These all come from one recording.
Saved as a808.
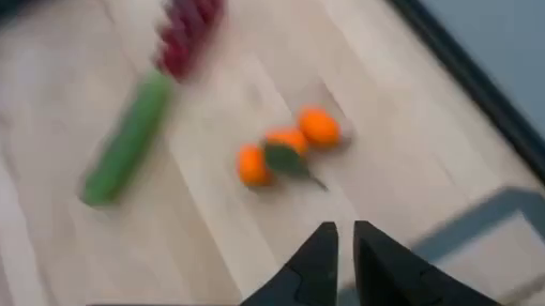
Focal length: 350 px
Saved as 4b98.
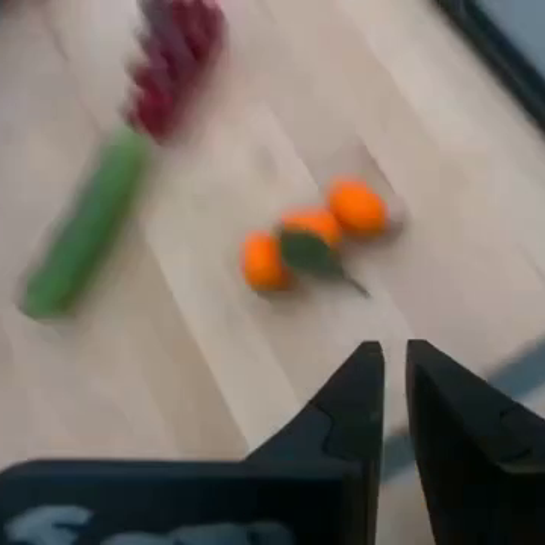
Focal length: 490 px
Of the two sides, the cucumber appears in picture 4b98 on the left.
